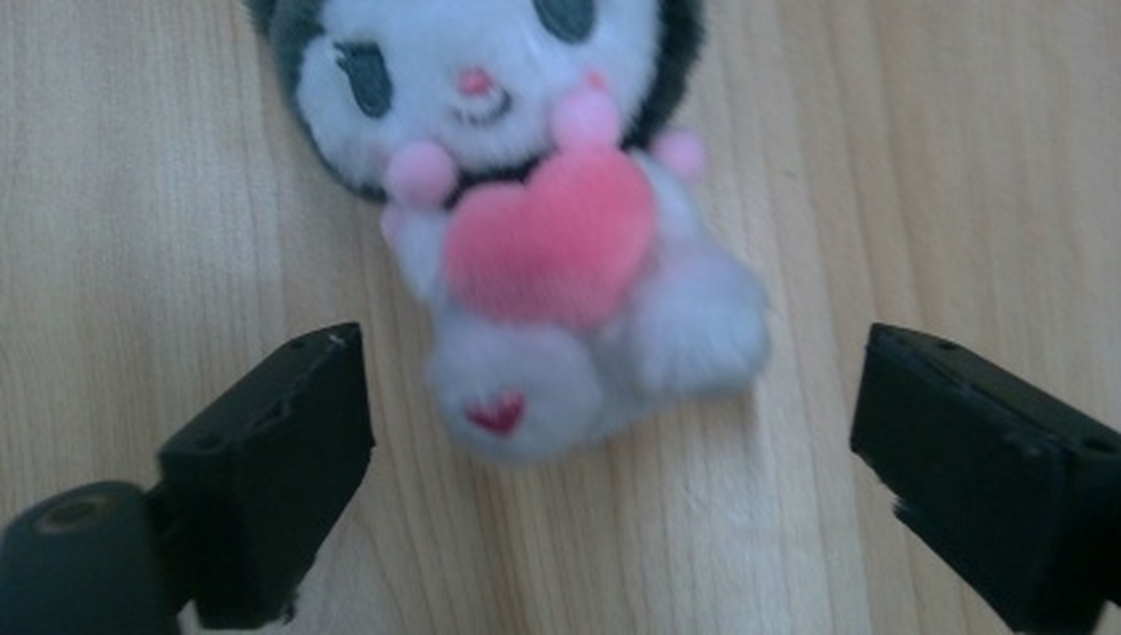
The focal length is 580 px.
1. Along the viewing direction, how far away is the plush toy? Roughly is fine.
8 cm
2. I'm wondering whether the pink heart at pixel (551, 239) is less wide than 1 cm. Return a boolean.
false
